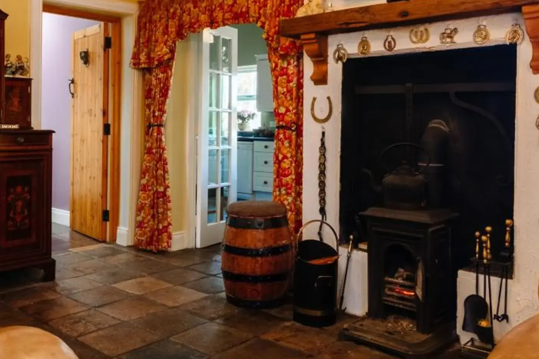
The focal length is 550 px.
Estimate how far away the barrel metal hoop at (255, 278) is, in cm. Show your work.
Opposite edges: (222, 275), (288, 278)
Real span ≈ 38.8 cm
Span in pixels = √((288 - 222)² + (278 - 275)²) = 66 px
Depth = focal length · real span / span in pixels = 550 · 38.8 / 66 = 323.3 cm
